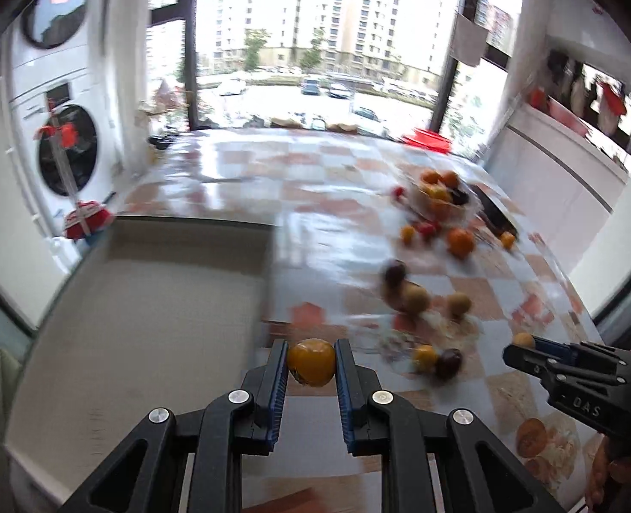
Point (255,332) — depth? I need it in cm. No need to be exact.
20 centimeters

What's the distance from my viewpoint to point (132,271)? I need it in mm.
229 millimeters

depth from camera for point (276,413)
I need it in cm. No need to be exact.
7 centimeters

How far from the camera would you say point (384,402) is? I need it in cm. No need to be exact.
7 centimeters

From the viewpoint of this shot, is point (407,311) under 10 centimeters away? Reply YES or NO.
NO

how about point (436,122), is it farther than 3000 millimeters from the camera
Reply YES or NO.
NO

